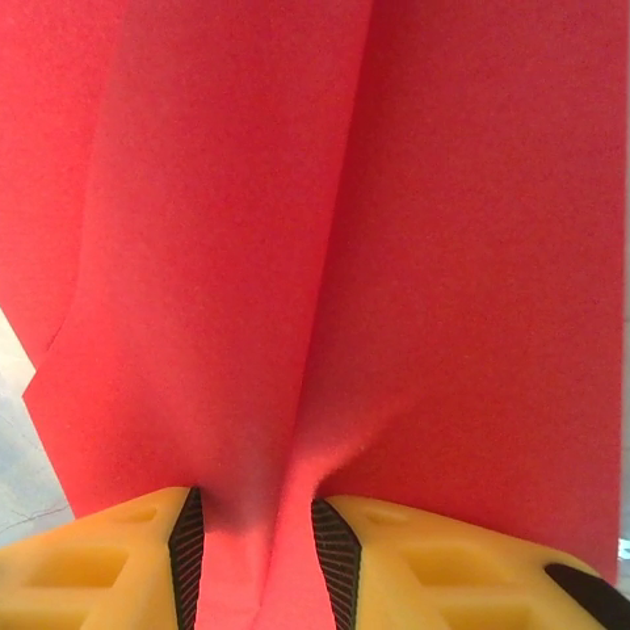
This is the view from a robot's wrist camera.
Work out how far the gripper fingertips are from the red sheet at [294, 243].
5.3 cm.
